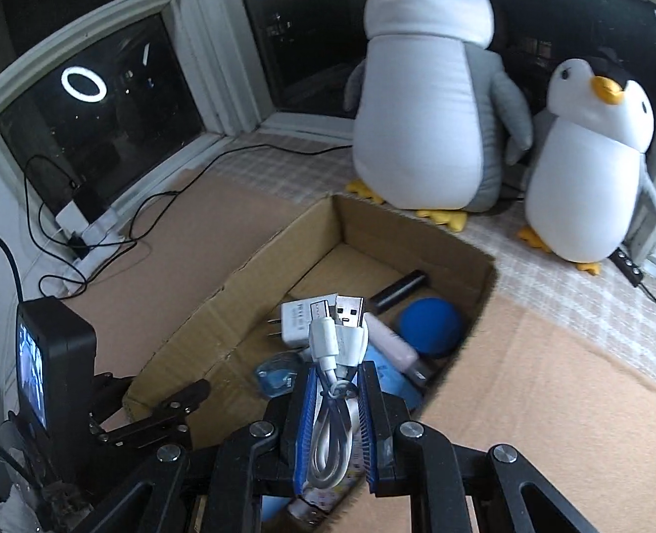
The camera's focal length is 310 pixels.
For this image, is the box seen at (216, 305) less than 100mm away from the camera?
no
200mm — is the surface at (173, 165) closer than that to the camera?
no
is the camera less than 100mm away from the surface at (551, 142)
no
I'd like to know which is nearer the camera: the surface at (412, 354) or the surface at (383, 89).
the surface at (412, 354)
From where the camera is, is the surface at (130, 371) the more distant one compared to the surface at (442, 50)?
yes
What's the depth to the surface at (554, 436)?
158mm
